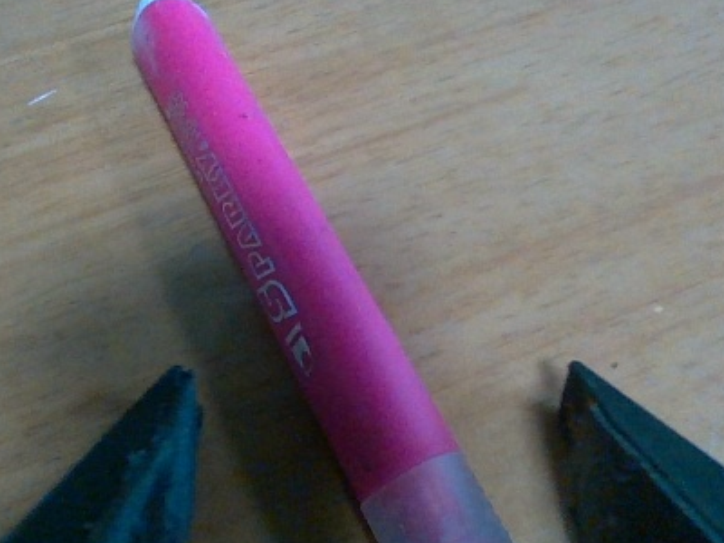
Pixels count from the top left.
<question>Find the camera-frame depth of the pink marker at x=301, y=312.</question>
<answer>I'd say 0.103 meters.</answer>
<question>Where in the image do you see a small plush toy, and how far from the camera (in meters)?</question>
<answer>I don't see a small plush toy.</answer>
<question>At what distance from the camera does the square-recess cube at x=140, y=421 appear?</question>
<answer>The camera can't see the square-recess cube from here.</answer>
